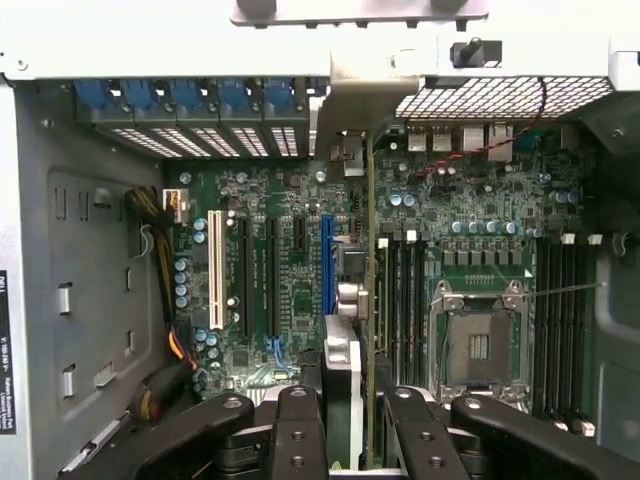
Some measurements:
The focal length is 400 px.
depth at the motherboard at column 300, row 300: 30 cm
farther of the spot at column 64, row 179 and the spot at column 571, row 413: the spot at column 571, row 413
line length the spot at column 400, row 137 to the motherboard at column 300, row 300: 14 cm
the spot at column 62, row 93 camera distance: 17 cm
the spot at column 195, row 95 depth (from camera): 17 cm
